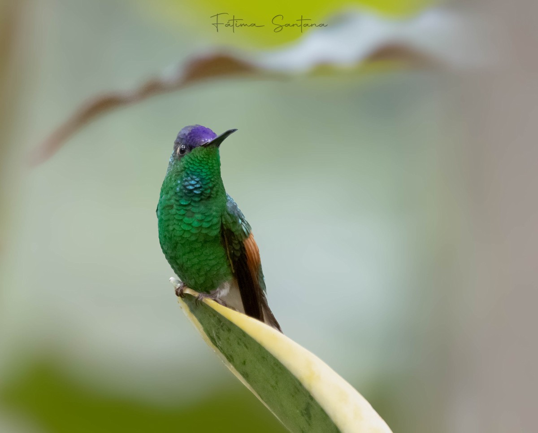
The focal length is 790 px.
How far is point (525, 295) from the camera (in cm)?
38.2
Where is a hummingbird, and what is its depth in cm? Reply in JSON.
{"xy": [208, 228], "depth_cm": 27.6}
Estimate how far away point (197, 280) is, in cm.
28.1
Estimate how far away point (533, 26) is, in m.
0.364
